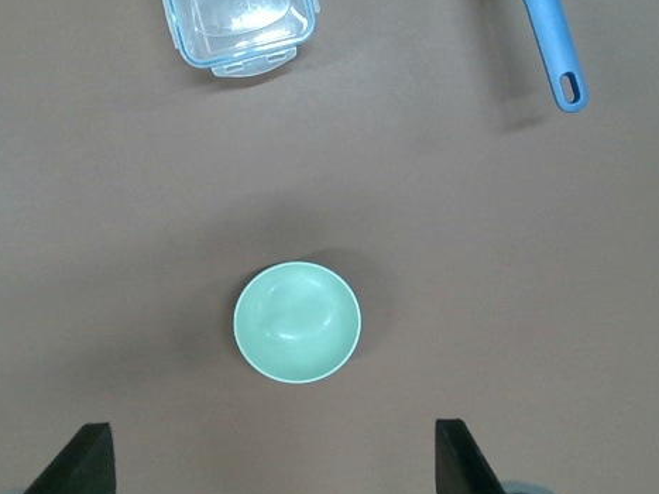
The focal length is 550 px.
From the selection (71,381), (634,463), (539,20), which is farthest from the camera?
(634,463)

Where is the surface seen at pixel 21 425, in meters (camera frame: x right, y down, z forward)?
(-0.360, 0.209, 0.627)

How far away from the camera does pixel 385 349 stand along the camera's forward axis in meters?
0.640

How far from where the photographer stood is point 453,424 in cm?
14.8

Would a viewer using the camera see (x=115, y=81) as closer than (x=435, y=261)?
Yes

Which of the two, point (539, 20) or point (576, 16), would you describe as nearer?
point (539, 20)

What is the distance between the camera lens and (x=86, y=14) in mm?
548

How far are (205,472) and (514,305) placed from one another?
0.415m

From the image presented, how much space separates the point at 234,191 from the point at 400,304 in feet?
0.742

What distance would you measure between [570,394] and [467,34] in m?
0.436

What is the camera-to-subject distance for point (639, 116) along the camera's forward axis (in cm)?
60.6

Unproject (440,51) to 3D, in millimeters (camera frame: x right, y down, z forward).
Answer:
(119, -209, 580)

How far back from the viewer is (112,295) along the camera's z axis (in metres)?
0.606

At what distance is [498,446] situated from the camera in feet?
2.209

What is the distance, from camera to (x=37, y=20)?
545 mm

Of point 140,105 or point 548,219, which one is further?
point 548,219

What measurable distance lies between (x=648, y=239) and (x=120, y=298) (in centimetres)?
60.5

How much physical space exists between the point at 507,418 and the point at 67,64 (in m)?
0.640

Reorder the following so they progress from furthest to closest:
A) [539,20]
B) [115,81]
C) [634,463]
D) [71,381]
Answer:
[634,463]
[71,381]
[115,81]
[539,20]

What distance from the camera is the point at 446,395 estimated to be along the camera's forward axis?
0.656 meters

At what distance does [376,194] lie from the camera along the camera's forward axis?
605 mm

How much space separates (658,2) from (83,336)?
0.729 meters

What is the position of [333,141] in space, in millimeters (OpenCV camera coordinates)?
(4, -114, 591)
